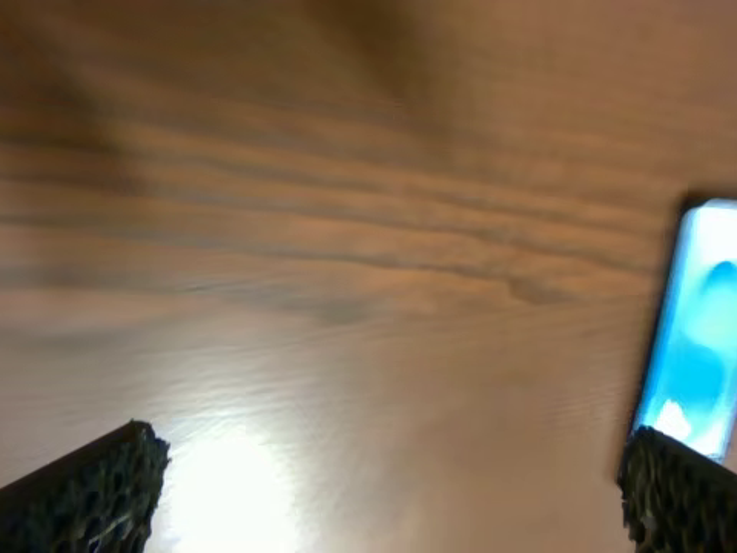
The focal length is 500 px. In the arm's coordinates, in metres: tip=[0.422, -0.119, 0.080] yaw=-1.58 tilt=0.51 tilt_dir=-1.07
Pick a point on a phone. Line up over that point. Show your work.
Phone: pixel (733, 232)
Where the gripper would land: (283, 325)
Error right in the picture ≈ 0.224 m
Error up in the picture ≈ 0.024 m
Picture right, in the arm's axes = (cos(yaw), sin(yaw)) = (cos(-1.58), sin(-1.58)) = (-0.009, -1.000)
Picture up, in the arm's axes = (-sin(yaw), cos(yaw)) = (1.000, -0.009)
Move = error right · picture right + error up · picture up = 0.224 · (-0.009, -1.000) + 0.024 · (1.000, -0.009) = (0.022, -0.224) m
Goal = tip + move = (0.422, -0.119) + (0.022, -0.224) = (0.444, -0.343) m
Distance to move = √(0.022² + (-0.224)²) = 0.225 m
Lined up to begin with (within 0.02 m)? 0.225 ≥ 0.02, so no
